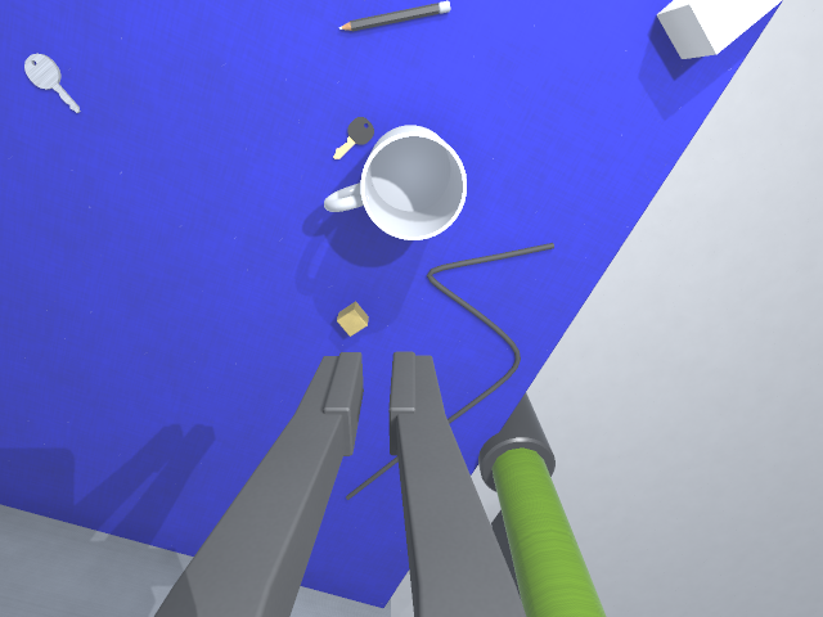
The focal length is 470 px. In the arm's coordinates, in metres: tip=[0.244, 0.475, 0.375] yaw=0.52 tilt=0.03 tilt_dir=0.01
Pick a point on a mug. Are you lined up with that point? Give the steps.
Mug: at (408, 184)
Spot straight below the gripper: (391, 183)
Gap right in the picture: about 0.016 m
Gap up in the picture: about -0.001 m
Picture right, in the arm's axes = (cos(yaw), sin(yaw)) = (cos(0.52), sin(0.52)) = (0.868, 0.497)
Picture up, in the arm's axes = (-sin(yaw), cos(yaw)) = (-0.497, 0.868)
Move = gap right * picture right + gap up * picture up = 0.016 * (0.868, 0.497) + (-0.001) * (-0.497, 0.868) = (0.014, 0.007) m
Goal = tip + move = (0.244, 0.475) + (0.014, 0.007) = (0.258, 0.482) m
Distance to move = sqrt(0.014^2 + 0.007^2) = 0.016 m
Lined up (within 0.02 m)? 0.016 < 0.02, so yes
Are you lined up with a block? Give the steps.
Block: at (352, 319)
Spot straight below the gripper: (391, 183)
Gap right in the picture: about -0.042 m
Gap up in the picture: about -0.129 m
Picture right, in the arm's axes = (cos(yaw), sin(yaw)) = (cos(0.52), sin(0.52)) = (0.868, 0.497)
Picture up, in the arm's axes = (-sin(yaw), cos(yaw)) = (-0.497, 0.868)
Move = gap right * picture right + gap up * picture up = -0.042 * (0.868, 0.497) + (-0.129) * (-0.497, 0.868) = (0.028, -0.133) m
Goal = tip + move = (0.244, 0.475) + (0.028, -0.133) = (0.272, 0.342) m
Distance to move = sqrt(0.028^2 + (-0.133)^2) = 0.136 m
Lined up (within 0.02 m)? 0.136 >= 0.02, so no
